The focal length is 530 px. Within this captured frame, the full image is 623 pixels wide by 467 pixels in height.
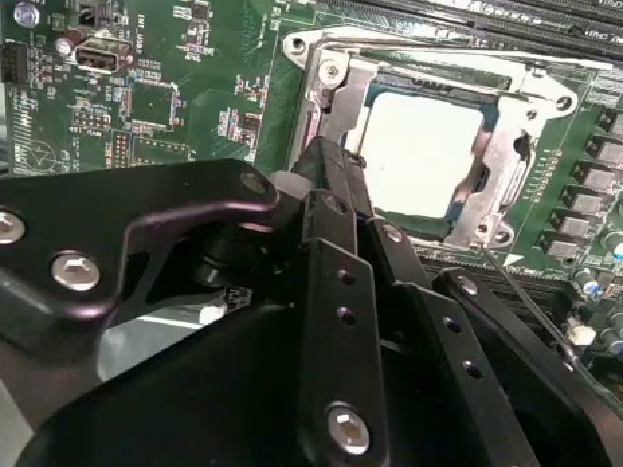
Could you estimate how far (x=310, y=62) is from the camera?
17.2 cm

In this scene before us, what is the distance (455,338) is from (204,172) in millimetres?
56

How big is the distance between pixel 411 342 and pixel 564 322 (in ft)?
0.509

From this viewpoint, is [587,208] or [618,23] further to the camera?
[587,208]

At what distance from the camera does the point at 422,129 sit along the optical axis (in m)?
0.181

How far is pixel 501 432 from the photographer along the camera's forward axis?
0.252 ft

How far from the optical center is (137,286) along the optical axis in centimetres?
9.5

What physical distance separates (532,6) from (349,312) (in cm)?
13.2

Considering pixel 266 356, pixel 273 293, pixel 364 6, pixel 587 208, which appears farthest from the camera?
pixel 587 208

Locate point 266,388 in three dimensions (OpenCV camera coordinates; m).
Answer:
(-0.006, 0.021, 0.074)

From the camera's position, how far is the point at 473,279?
0.126m

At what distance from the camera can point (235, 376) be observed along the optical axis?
2.87 inches

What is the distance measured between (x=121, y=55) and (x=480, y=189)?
132mm

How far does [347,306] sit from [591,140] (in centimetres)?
15.1

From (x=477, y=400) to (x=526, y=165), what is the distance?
13.1 cm

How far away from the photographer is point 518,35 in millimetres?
172

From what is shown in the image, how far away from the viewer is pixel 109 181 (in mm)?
87

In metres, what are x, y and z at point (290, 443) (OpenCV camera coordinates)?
(-0.002, 0.024, 0.063)

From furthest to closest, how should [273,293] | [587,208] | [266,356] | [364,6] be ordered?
1. [587,208]
2. [364,6]
3. [273,293]
4. [266,356]

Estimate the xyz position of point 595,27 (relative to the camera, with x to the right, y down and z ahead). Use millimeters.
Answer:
(92, -67, 170)

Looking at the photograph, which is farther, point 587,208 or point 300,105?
point 587,208

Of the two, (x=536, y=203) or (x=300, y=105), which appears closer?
(x=300, y=105)

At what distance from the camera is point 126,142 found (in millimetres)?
190
